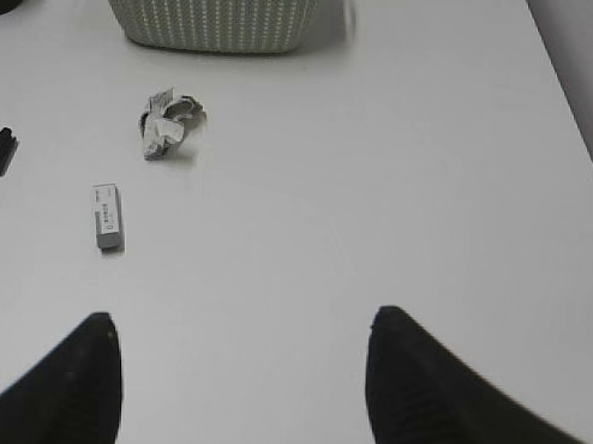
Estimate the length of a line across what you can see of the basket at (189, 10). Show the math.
Physical size ≈ 17.2 cm
Edge pixels: (113, 11), (313, 11)
Size in the image = 313 − 113 = 200 px
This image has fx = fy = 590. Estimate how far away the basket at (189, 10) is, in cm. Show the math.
Depth = focal length × physical size / size in the image = 590 × 17.2 / 200 = 50.7 cm
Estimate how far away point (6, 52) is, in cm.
52.9
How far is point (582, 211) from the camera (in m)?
0.441
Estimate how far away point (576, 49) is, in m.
0.548
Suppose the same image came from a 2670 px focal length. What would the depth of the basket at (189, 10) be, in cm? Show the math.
Depth = focal length × physical size / size in the image = 2670 × 17.2 / 200 = 229.6 cm
